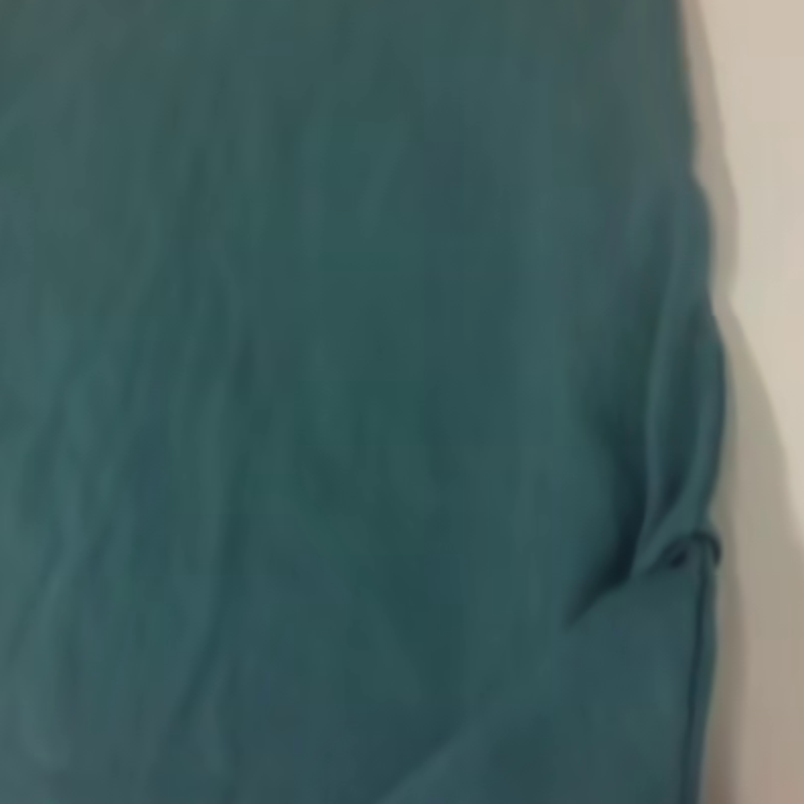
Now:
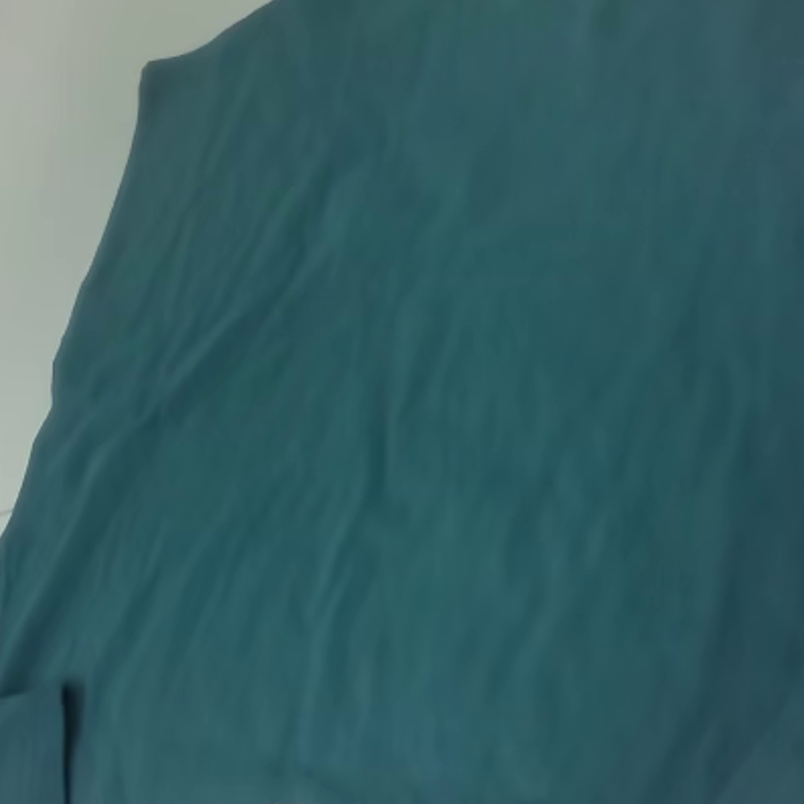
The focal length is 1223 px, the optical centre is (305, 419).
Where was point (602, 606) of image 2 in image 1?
[116, 550]
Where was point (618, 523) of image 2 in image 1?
[129, 458]
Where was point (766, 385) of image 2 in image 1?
[262, 298]
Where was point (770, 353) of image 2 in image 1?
[265, 263]
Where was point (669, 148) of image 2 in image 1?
[163, 48]
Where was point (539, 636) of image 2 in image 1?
[56, 591]
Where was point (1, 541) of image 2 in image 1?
out of view
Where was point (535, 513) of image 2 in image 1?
[48, 456]
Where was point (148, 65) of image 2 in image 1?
out of view
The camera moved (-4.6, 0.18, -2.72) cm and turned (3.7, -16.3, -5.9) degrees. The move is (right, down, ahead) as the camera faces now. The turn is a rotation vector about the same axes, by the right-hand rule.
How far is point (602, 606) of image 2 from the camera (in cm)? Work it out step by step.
Same point in image 1: (116, 550)
Lens distortion: small
Corrected for the turn = (116, 550) rotated by (-3.7, 16.3, 5.9) degrees = (449, 628)
Shift in x = 449 − 602 = -153 px
Pixels from centre = 449 − 305 = 144 px
Depth = (focal length × move right − pixels from centre × move ahead) / shift = (1223 × (-4.6) − 144 × (-2.72)) / (-153) = (-5625.8 − (-391.68)) / (-153) = -5234.12 / (-153) = 34.2 cm
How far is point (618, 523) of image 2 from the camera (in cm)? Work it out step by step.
Same point in image 1: (129, 458)
Lens distortion: small
Corrected for the turn = (129, 458) rotated by (-3.7, 16.3, 5.9) degrees = (472, 537)
Shift in x = 472 − 618 = -146 px
Pixels from centre = 472 − 305 = 167 px
Depth = (focal length × move right − pixels from centre × move ahead) / shift = (1223 × (-4.6) − 167 × (-2.72)) / (-146) = (-5625.8 − (-454.24)) / (-146) = -5171.56 / (-146) = 35.4 cm
